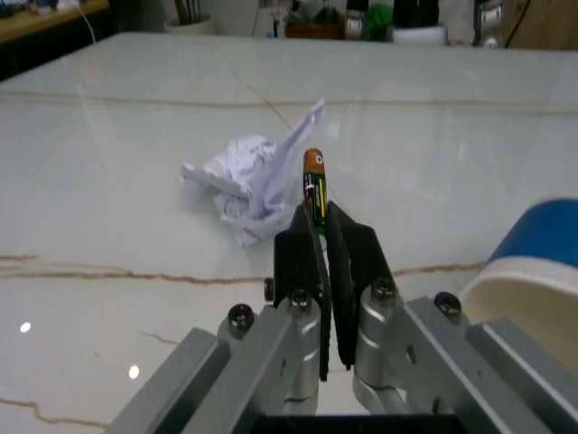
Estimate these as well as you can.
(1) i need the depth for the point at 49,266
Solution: About 28.8 cm from the camera.
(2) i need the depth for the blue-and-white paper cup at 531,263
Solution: About 13.2 cm from the camera.
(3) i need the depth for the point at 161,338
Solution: About 22.5 cm from the camera.
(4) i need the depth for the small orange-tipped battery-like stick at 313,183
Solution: About 16.1 cm from the camera.
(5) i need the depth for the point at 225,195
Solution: About 30.3 cm from the camera.
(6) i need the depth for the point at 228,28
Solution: About 245.1 cm from the camera.
